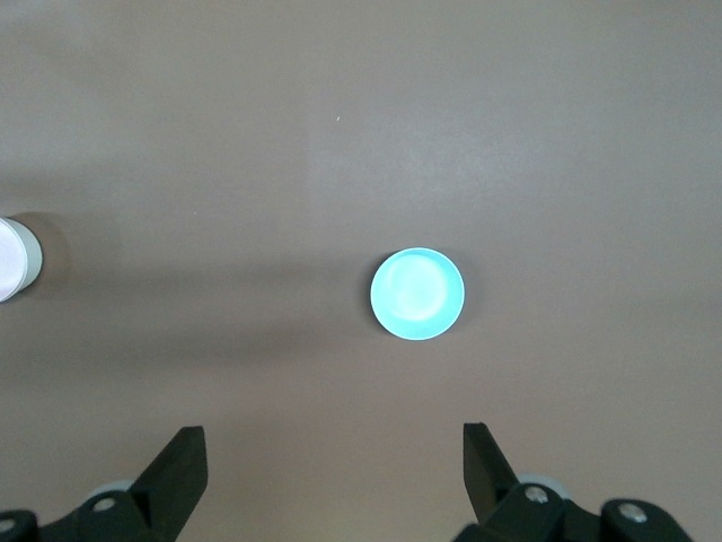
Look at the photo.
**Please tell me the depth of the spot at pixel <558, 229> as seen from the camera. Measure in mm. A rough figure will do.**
583 millimetres.

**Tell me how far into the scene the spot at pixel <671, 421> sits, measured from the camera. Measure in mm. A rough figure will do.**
622 millimetres.

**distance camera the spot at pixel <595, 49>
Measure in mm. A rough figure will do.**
548 millimetres.

